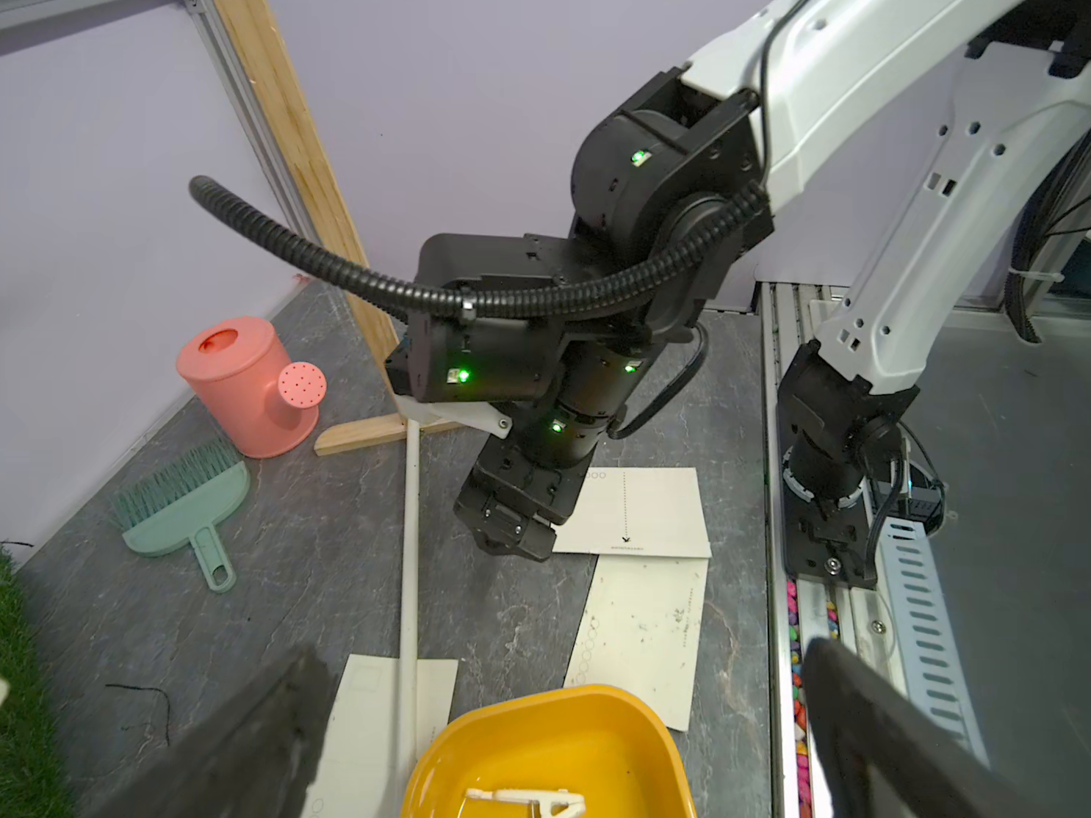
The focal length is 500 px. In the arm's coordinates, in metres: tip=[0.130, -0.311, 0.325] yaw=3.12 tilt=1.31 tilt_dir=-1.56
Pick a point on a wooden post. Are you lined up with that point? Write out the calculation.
Wooden post: at (333, 229)
Spot straight below the gripper: below the picture
Offset right in the picture ≈ -0.179 m
Offset up in the picture ≈ 0.332 m
Picture right, in the arm's axes = (cos(yaw), sin(yaw)) = (cos(3.12), sin(3.12)) = (-1.000, 0.022)
Picture up, in the arm's axes = (-sin(yaw), cos(yaw)) = (-0.022, -1.000)
Move = offset right * picture right + offset up * picture up = -0.179 * (-1.000, 0.022) + 0.332 * (-0.022, -1.000) = (0.172, -0.336) m
New position = tip + move = (0.130, -0.311) + (0.172, -0.336) = (0.302, -0.647) m
Length of the move = sqrt(0.172^2 + (-0.336)^2) = 0.377 m
Lined up (within 0.02 m)? 0.377 >= 0.02, so no
